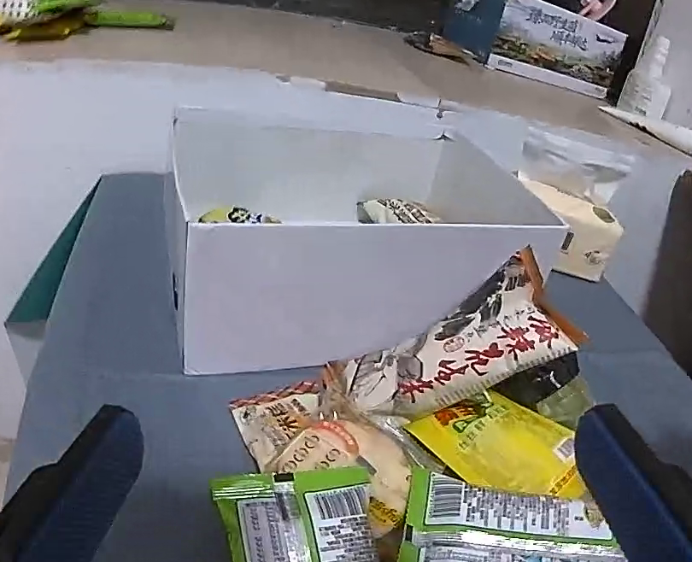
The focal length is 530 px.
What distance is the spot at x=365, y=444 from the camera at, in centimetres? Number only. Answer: 28.3
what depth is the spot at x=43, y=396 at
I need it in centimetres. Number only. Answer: 29.6
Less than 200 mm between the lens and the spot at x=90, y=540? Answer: Yep
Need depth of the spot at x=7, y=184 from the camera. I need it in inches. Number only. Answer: 20.7
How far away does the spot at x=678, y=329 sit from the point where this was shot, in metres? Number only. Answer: 0.992
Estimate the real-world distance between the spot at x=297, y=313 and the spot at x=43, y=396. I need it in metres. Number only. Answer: 0.179
